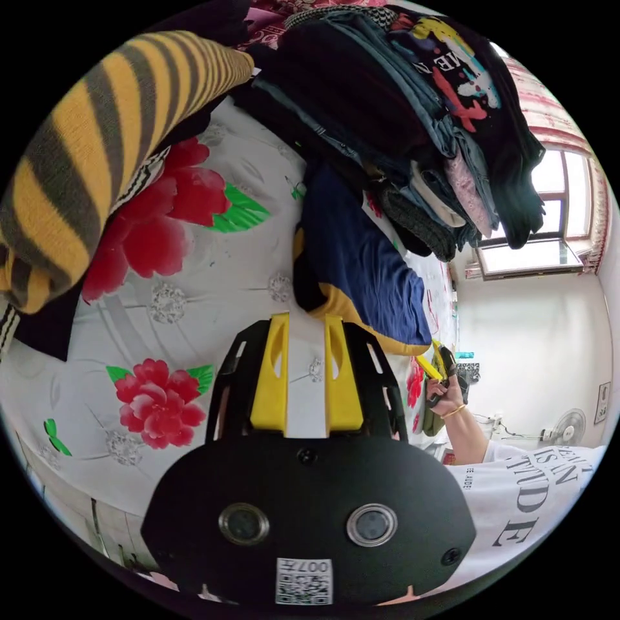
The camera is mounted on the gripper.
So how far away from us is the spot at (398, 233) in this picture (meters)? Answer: I'd say 0.506 m.
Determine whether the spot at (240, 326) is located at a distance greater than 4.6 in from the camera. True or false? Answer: True.
